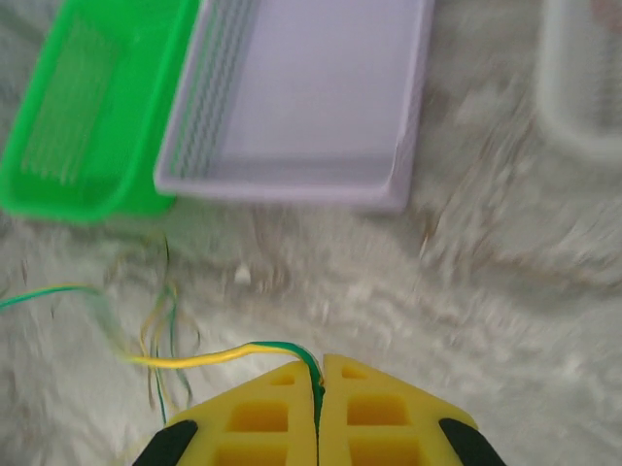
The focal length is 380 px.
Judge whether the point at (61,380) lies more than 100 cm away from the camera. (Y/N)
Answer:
N
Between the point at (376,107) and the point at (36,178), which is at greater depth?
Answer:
the point at (36,178)
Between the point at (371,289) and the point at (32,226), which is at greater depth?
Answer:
the point at (32,226)
